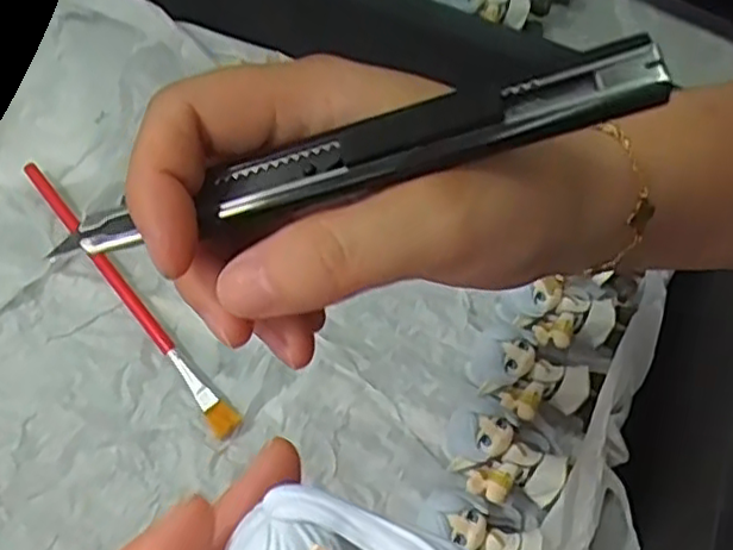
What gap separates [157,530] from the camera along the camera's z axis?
126 millimetres

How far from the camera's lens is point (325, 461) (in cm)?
31.6

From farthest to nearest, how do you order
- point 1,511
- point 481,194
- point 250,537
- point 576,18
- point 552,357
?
point 576,18 → point 552,357 → point 1,511 → point 481,194 → point 250,537

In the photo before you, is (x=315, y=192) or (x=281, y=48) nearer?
(x=315, y=192)

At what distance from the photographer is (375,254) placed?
0.506ft

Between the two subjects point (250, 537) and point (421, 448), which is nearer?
point (250, 537)

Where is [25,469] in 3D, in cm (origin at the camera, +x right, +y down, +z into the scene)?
(-13.6, 7.7, 30.0)

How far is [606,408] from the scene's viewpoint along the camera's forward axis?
0.915 ft

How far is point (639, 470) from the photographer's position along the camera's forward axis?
292mm

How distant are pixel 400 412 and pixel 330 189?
18.5cm

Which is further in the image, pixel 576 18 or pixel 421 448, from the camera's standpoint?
pixel 576 18

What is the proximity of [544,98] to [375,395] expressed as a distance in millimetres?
196

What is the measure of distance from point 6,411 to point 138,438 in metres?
0.055

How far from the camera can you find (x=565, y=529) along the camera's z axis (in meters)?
0.264

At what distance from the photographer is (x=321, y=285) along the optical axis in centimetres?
15.4

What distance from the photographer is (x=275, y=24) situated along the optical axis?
1.206ft

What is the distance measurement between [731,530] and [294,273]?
170mm

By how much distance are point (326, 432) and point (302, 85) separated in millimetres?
187

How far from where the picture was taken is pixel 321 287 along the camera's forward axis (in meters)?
0.154

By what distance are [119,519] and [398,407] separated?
122mm

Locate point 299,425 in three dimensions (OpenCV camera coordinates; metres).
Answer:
(-0.029, 0.064, 0.323)

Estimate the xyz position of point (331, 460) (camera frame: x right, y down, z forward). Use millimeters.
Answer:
(-15, 78, 316)

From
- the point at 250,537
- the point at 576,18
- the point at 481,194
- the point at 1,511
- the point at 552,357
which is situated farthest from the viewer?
the point at 576,18
